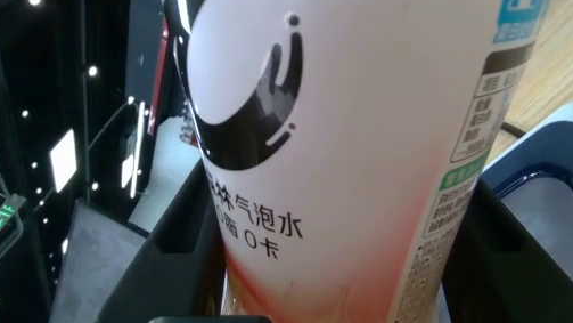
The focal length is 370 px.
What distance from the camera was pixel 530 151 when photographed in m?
0.126

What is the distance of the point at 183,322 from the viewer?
0.215ft

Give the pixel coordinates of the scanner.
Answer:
(559,161)

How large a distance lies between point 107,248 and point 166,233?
2.324ft

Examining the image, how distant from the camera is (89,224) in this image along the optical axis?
2.282 feet

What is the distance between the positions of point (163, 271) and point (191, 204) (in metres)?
0.020

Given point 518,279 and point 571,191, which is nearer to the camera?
point 518,279

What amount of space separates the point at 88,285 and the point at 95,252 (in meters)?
0.089

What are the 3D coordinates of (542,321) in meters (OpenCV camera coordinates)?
(0.045, 0.028, 0.064)

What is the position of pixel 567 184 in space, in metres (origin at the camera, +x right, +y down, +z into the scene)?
(0.085, 0.007, 0.109)

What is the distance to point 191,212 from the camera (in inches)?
3.68

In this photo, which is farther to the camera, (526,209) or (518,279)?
(526,209)

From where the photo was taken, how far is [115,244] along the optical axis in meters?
0.701

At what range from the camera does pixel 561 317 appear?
64mm

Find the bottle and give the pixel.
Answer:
[359, 121]

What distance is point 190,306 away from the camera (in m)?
0.071

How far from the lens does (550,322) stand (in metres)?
0.064

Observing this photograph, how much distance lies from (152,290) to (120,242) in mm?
689
